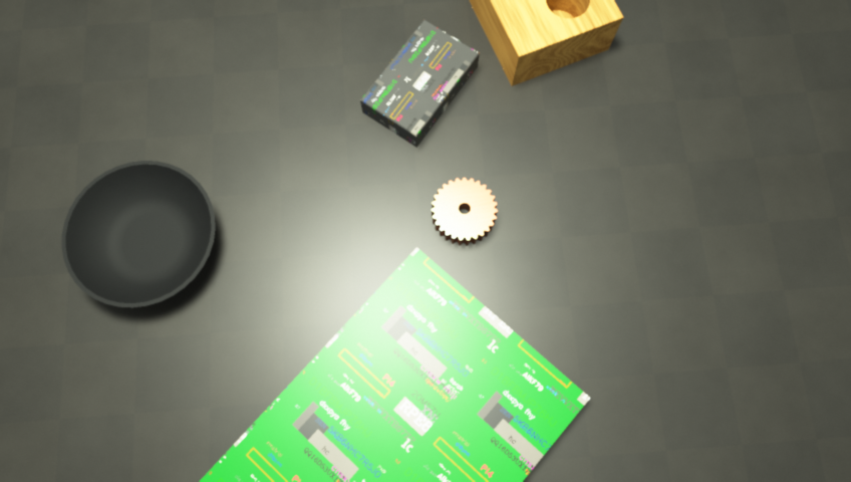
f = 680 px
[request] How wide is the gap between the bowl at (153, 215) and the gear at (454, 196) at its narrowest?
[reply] 161 millimeters.
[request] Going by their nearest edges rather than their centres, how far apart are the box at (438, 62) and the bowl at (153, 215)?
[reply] 138 millimeters.
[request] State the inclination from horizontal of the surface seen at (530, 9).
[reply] 0 deg.
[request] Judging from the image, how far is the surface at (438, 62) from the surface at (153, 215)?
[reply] 256 millimeters.
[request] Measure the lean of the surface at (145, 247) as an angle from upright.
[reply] 90 deg.
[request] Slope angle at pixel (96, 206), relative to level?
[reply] 54 deg.
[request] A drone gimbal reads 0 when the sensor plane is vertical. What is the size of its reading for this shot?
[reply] 74 deg.
